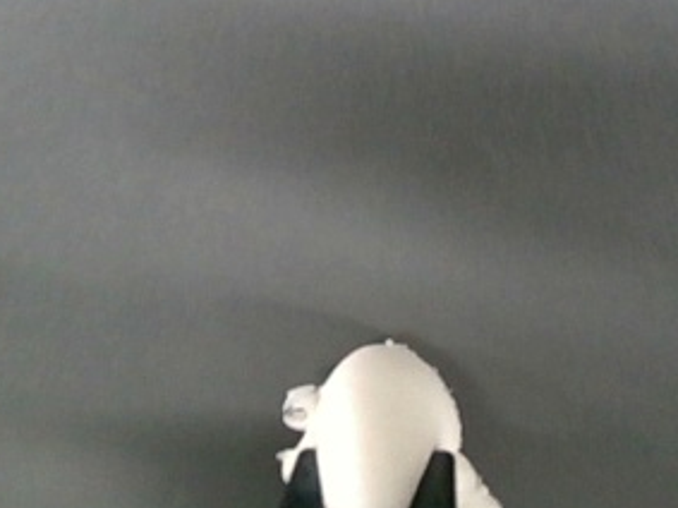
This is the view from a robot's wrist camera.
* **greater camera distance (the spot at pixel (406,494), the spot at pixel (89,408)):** the spot at pixel (89,408)
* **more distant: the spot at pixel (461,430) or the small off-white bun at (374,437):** the spot at pixel (461,430)
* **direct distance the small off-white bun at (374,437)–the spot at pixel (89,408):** 6 cm
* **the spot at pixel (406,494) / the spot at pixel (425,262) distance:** 4 cm
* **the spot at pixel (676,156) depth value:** 15 cm
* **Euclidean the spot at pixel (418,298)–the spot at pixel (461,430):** 3 cm
